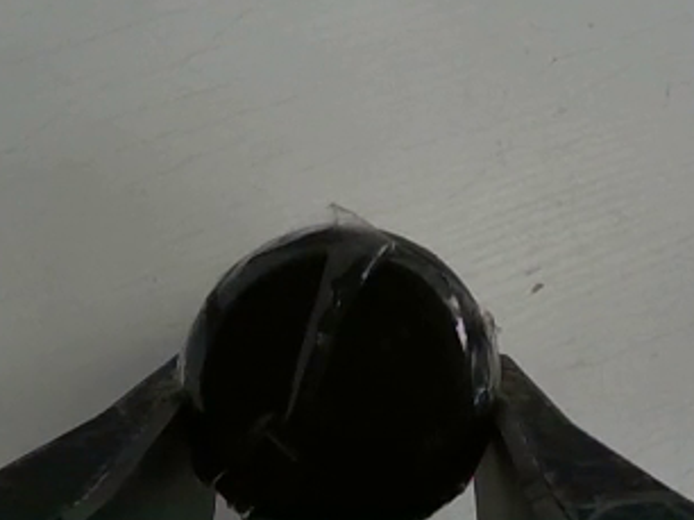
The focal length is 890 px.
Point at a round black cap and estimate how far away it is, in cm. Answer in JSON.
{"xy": [336, 382], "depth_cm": 11.8}
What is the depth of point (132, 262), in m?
0.215
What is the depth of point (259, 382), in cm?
11.8
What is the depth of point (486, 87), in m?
0.227
